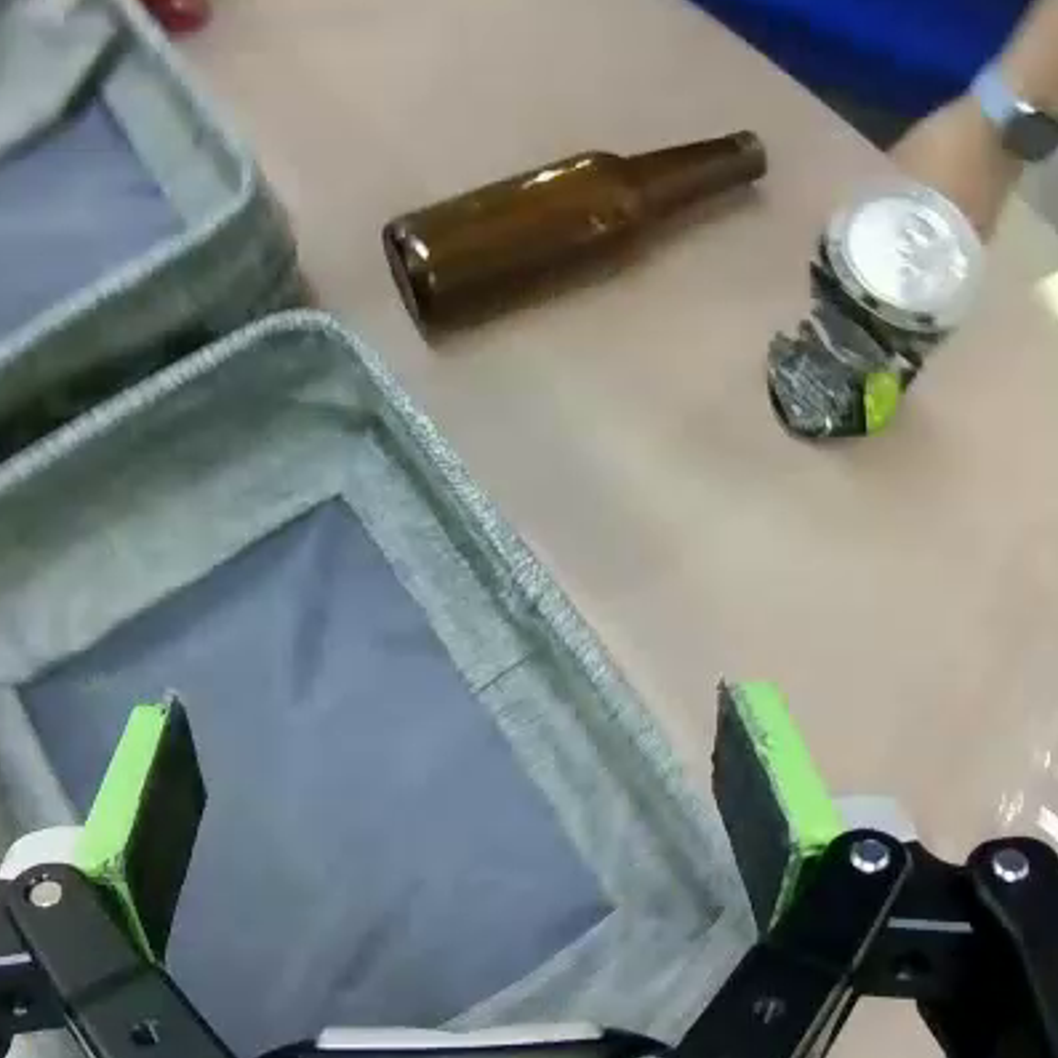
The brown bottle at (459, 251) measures 4.6cm across.
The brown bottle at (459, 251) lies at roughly 41.6cm from the camera.
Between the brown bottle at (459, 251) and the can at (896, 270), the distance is 18.9cm.
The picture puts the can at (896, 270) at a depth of 30.1cm.
